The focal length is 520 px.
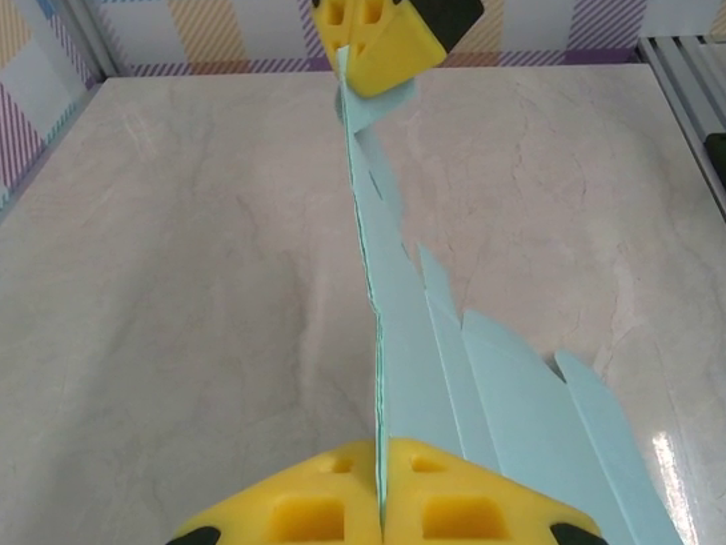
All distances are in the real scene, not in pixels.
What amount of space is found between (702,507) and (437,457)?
1.070ft

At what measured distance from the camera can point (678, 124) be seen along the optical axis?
0.549 metres

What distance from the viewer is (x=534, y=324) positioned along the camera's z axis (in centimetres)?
40.7

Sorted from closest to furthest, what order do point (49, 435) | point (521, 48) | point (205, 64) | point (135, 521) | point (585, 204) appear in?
point (135, 521), point (49, 435), point (585, 204), point (521, 48), point (205, 64)

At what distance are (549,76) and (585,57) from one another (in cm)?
11.3

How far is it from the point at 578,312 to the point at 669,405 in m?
0.092

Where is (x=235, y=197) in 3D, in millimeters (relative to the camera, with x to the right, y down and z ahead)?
(-130, -76, 537)

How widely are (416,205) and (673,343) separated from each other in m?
0.247

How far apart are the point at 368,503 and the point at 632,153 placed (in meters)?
0.554

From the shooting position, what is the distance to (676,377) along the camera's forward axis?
0.368 metres

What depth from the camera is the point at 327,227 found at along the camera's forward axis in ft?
1.632

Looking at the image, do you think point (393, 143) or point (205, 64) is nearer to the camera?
point (393, 143)

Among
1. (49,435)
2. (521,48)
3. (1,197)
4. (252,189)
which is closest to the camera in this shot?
(49,435)

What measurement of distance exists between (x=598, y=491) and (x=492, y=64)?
1.915 ft

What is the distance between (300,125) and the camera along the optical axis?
60.6 cm

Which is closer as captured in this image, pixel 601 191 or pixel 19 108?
pixel 601 191

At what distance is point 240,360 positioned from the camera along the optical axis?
1.357 feet

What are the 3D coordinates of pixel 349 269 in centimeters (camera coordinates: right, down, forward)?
(-1.1, -0.2, 46.2)

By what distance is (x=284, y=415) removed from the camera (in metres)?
0.380

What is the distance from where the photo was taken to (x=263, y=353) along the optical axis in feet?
1.362

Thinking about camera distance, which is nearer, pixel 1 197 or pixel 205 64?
pixel 1 197

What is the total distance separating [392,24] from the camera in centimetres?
19.3

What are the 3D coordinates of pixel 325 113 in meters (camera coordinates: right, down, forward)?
(-0.044, -0.187, 0.617)
